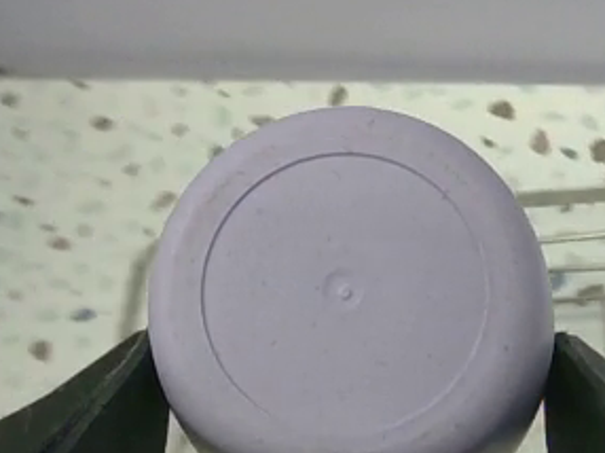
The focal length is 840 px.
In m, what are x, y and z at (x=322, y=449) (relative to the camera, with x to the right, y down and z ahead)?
(0.003, 0.028, 0.105)

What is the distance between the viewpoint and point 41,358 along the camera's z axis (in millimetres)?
606

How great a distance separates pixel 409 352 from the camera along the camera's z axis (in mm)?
106

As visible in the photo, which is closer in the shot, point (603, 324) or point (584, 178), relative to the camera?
point (603, 324)

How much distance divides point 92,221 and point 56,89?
0.525ft

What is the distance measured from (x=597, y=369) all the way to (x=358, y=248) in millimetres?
41

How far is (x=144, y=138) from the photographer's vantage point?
2.248 feet

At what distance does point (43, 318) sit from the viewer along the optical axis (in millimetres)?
625

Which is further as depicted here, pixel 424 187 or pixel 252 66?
pixel 252 66

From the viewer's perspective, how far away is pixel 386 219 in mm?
111

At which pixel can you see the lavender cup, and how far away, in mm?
[350,337], 108 mm

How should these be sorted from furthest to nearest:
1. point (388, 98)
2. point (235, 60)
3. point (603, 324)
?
point (235, 60)
point (388, 98)
point (603, 324)

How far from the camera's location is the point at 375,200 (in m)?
0.11

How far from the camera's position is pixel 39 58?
0.77 meters

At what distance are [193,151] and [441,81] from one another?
0.20m

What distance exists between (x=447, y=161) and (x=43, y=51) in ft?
2.34

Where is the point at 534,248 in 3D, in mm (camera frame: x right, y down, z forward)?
(32, 3, 112)

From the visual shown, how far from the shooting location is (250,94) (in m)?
0.67
